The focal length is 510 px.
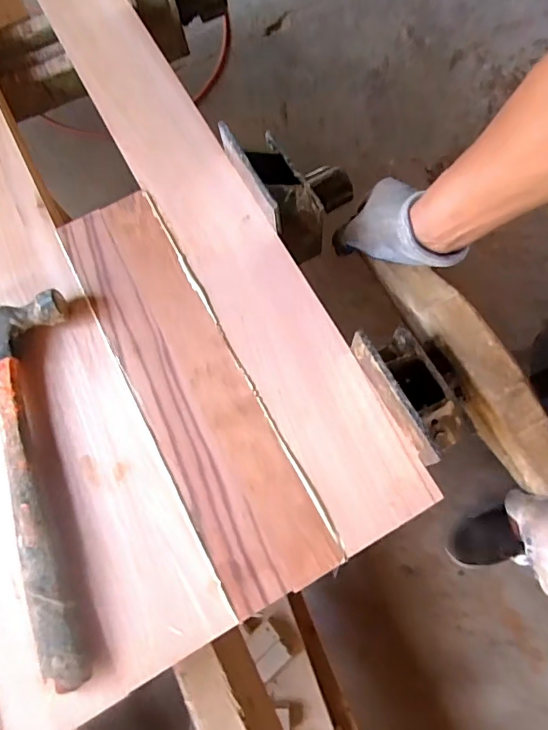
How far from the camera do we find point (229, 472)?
1.381ft

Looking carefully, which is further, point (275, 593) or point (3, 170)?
point (3, 170)

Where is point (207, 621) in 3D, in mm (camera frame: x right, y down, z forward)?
(-48, 186, 397)

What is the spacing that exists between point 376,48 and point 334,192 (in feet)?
3.590

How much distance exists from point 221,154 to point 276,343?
0.205m

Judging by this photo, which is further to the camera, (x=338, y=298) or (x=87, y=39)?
(x=338, y=298)

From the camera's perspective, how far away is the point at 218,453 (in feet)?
1.394

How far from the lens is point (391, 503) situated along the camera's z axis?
1.365ft

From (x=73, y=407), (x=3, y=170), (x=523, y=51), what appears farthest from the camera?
(x=523, y=51)

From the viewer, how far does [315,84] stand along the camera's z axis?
58.52 inches

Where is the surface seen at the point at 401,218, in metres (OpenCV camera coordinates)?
(0.123, -0.141, 0.472)

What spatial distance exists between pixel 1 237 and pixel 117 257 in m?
0.120

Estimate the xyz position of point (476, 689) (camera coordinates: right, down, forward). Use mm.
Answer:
(438, 690, 1162)

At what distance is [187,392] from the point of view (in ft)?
1.439

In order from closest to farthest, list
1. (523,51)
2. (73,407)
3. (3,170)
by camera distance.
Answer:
(73,407), (3,170), (523,51)

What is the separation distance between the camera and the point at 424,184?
46.71 inches

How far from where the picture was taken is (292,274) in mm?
457

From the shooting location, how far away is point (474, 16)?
1.347 m

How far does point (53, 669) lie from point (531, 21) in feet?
5.788

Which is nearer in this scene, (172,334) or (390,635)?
(172,334)

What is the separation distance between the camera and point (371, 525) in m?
0.412

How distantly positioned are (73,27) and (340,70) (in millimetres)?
1150

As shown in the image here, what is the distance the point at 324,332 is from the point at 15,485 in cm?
27.2
